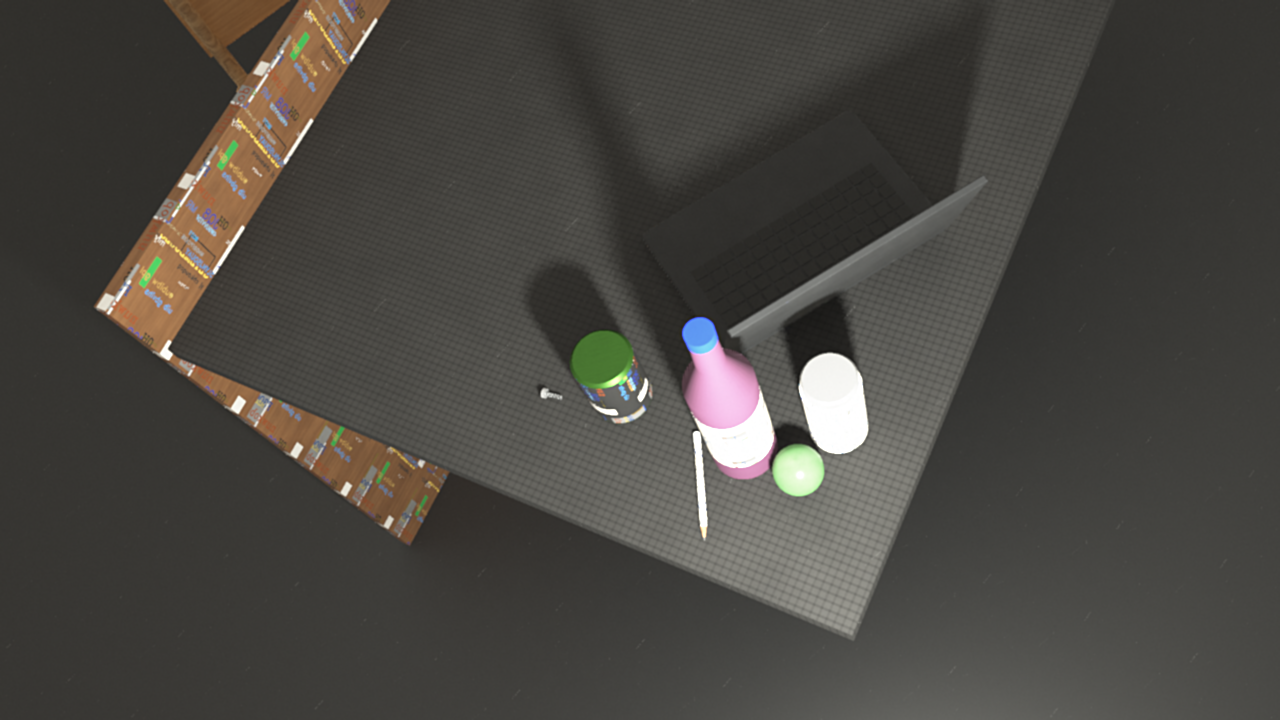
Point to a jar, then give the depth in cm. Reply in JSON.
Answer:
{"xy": [834, 402], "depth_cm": 128.1}

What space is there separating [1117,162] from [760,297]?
129.0 cm

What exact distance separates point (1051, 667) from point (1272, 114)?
3.888ft

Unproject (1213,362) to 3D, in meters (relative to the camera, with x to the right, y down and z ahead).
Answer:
(1.035, 0.005, 2.244)

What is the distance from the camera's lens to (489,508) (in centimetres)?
243.4

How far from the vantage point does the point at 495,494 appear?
8.019 ft

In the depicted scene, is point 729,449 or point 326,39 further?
point 326,39

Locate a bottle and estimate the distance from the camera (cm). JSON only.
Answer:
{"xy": [727, 404], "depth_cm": 124.0}

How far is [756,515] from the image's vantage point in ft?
4.569

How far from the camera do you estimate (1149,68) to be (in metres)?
2.531

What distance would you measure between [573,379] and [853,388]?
38.2 cm

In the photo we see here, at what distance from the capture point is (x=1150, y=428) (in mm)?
2218

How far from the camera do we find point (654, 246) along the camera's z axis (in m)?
1.559

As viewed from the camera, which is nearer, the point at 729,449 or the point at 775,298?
the point at 729,449

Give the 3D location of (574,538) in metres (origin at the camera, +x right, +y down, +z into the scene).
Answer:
(-0.125, 0.340, 2.369)

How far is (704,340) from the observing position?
3.807ft

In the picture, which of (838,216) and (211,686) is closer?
(838,216)

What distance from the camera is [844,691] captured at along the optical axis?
7.022 ft

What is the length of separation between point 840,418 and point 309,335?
0.726 m
